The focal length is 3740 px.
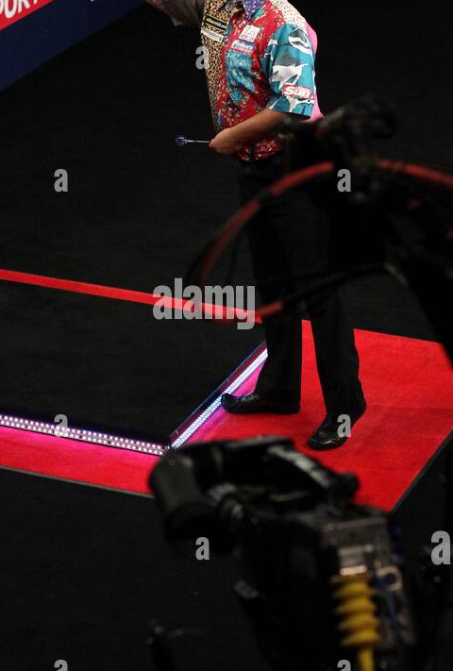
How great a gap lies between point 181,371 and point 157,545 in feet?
8.37

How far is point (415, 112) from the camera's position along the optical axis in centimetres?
2317

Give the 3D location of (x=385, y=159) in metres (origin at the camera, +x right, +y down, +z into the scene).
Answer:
(0.24, -0.27, 5.71)

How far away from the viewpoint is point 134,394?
15435 millimetres

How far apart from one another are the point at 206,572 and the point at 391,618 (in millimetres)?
7393

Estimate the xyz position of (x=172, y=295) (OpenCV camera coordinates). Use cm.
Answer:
(-25, -19, 1753)

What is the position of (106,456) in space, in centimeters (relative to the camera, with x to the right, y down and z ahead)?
(-47, 47, 1459)

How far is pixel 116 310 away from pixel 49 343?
2.91ft

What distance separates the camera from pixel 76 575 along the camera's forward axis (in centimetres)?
1297

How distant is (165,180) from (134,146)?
1062 mm

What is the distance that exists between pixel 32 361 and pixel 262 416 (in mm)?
1197

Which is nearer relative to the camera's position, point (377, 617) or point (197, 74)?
point (377, 617)

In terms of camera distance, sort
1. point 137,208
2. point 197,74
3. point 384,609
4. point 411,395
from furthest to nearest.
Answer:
point 197,74 > point 137,208 > point 411,395 > point 384,609

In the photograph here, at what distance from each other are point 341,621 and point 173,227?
45.3 feet

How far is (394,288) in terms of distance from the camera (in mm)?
18022

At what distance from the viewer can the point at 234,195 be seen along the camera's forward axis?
2052 cm

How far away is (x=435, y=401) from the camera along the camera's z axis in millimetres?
15583

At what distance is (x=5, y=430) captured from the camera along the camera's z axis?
48.9 ft

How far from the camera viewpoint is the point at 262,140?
14.1 meters

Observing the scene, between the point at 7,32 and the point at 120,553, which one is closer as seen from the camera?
the point at 120,553

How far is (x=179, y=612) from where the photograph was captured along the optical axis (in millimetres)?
12520

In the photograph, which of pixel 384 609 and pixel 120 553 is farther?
pixel 120 553

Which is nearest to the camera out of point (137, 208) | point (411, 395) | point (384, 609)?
point (384, 609)
